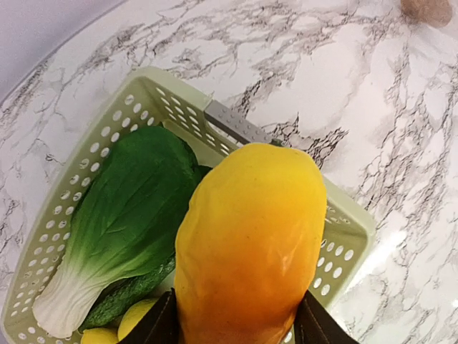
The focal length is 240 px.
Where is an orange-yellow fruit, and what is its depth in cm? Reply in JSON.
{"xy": [250, 236], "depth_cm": 7.1}
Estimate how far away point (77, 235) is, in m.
0.157
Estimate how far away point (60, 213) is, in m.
0.162
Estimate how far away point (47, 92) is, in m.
0.242
